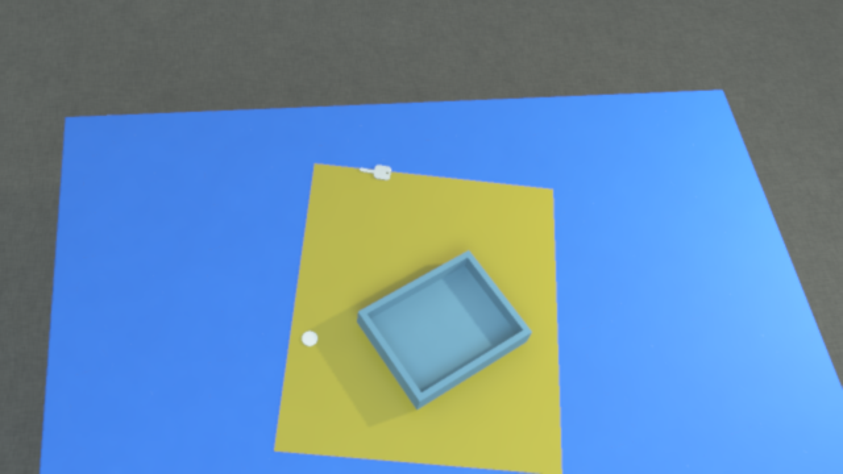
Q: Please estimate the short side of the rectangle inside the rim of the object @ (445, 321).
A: 13.0 cm
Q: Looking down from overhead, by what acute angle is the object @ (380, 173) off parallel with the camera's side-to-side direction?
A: 6 degrees
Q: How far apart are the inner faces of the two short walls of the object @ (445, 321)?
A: 16.7 cm
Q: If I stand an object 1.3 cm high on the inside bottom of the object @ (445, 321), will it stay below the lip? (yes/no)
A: yes
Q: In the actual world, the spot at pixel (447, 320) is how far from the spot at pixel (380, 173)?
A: 26.0 cm
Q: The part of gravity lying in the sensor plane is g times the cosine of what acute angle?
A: 59 degrees
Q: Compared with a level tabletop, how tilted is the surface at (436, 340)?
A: 0 degrees
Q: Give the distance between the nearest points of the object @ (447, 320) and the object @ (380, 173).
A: 17.3 cm
